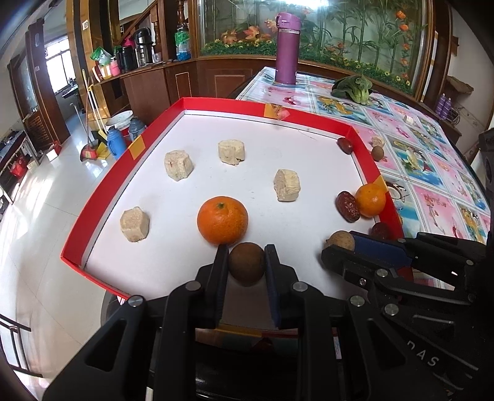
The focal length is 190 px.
In the camera's frame, with x forward, y left, z up, what is the (x, y, z) position of the purple flask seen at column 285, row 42 in mm? -> (364, -109, 433)
